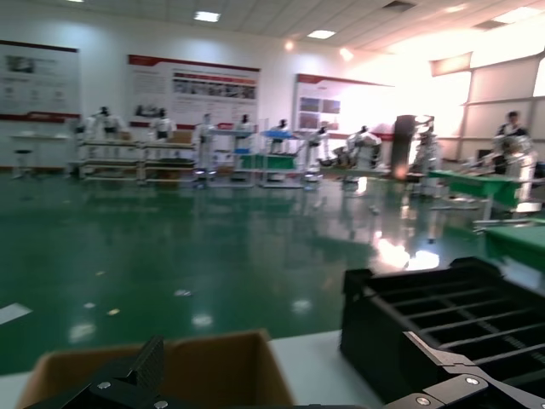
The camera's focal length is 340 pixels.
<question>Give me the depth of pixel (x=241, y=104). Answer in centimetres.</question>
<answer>692 cm</answer>
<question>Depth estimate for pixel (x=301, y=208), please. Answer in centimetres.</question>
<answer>528 cm</answer>
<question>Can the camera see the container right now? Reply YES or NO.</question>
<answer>YES</answer>
